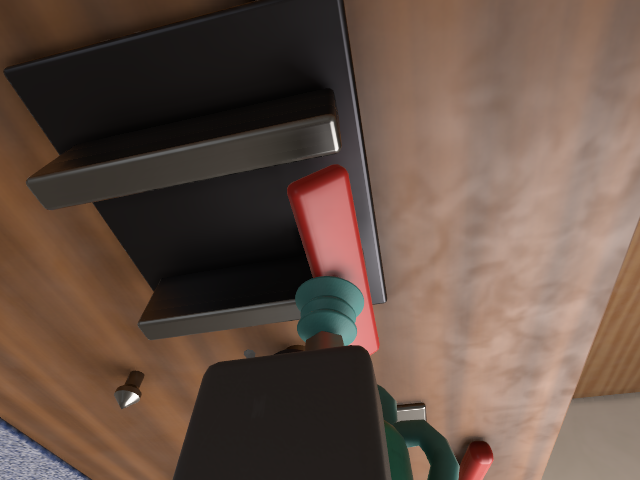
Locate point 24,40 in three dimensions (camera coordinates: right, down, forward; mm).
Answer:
(-126, -85, 154)

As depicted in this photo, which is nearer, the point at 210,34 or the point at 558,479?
the point at 210,34

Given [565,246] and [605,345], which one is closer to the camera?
[565,246]

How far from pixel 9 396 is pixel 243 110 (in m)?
0.36

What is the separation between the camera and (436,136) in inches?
7.00

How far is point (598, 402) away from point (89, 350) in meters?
2.12

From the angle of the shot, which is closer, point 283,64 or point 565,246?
point 283,64

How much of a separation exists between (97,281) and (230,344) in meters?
0.10

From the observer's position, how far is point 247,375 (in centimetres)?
6.4

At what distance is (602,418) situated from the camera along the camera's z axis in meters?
1.61

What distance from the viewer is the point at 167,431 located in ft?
1.19

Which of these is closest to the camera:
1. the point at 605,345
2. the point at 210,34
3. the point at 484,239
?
the point at 210,34

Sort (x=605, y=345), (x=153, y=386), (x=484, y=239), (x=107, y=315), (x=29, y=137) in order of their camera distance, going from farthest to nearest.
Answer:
1. (x=605, y=345)
2. (x=153, y=386)
3. (x=107, y=315)
4. (x=484, y=239)
5. (x=29, y=137)

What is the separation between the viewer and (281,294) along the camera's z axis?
0.19m

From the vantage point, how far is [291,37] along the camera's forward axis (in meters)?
0.15

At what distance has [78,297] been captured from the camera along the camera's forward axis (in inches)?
9.76

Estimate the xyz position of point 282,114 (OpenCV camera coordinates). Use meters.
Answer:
(-0.015, -0.049, 0.141)

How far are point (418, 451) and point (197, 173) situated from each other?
0.38 metres

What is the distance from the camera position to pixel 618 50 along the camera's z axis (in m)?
0.15

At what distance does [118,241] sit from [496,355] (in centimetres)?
28.4

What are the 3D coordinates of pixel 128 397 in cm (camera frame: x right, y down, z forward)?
(-15.0, 12.3, 28.2)

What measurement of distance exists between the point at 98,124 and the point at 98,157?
31 millimetres

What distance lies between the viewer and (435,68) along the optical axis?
0.16m
